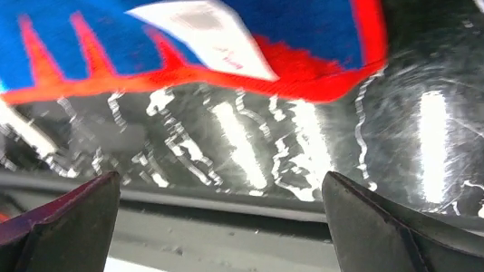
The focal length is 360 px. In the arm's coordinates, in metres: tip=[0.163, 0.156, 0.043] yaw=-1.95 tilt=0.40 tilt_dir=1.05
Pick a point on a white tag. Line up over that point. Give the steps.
White tag: pixel (212, 30)
Where the gripper would land: (251, 121)
Gap right in the image ≈ -0.016 m
Gap up in the image ≈ 0.049 m
Image right, in the arm's axes = (cos(yaw), sin(yaw)) = (cos(-1.95), sin(-1.95)) = (-0.370, -0.929)
Image up, in the arm's axes = (-sin(yaw), cos(yaw)) = (0.929, -0.370)
Move = gap right × image right + gap up × image up = -0.016 × (-0.370, -0.929) + 0.049 × (0.929, -0.370) = (0.051, -0.003) m
Goal = tip + move = (0.163, 0.156) + (0.051, -0.003) = (0.214, 0.153) m
Distance to move = √(0.051² + (-0.003)²) = 0.051 m
Lined up before the move (within 0.02 m)? 0.051 ≥ 0.02, so no
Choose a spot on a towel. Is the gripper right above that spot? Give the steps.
Towel: pixel (54, 5)
Where the gripper would land: (251, 121)
Gap right in the image ≈ -0.096 m
Gap up in the image ≈ 0.046 m
Image right, in the arm's axes = (cos(yaw), sin(yaw)) = (cos(-1.95), sin(-1.95)) = (-0.370, -0.929)
Image up, in the arm's axes = (-sin(yaw), cos(yaw)) = (0.929, -0.370)
Move = gap right × image right + gap up × image up = -0.096 × (-0.370, -0.929) + 0.046 × (0.929, -0.370) = (0.078, 0.072) m
Goal = tip + move = (0.163, 0.156) + (0.078, 0.072) = (0.241, 0.228) m
Distance to move = √(0.078² + 0.072²) = 0.106 m
Lined up (within 0.02 m)? 0.106 ≥ 0.02, so no
